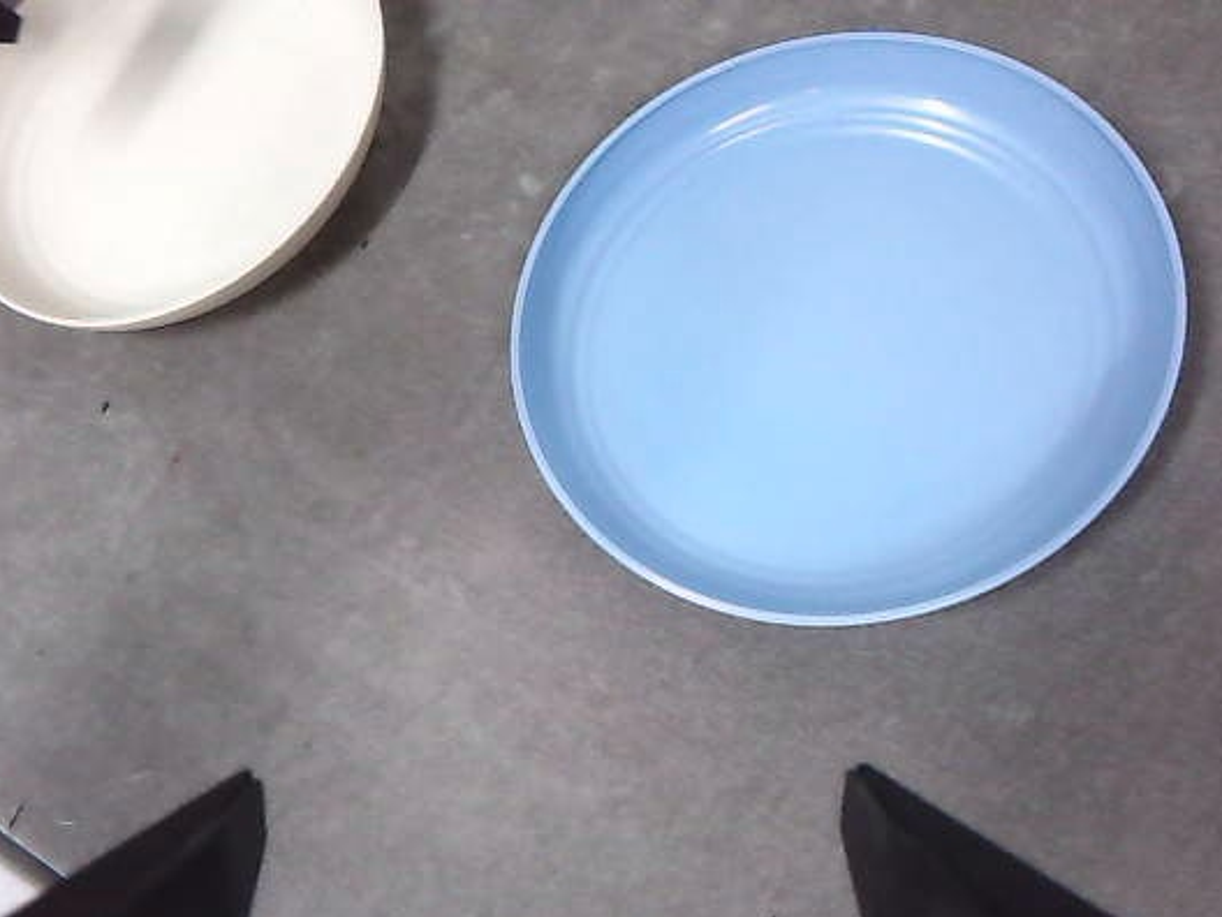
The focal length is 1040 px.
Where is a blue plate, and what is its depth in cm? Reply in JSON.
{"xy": [850, 311], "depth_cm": 34.2}
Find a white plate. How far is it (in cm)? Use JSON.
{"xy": [151, 151], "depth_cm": 44.1}
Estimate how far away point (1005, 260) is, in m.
0.331
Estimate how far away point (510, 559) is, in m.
0.353
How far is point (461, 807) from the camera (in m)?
0.334
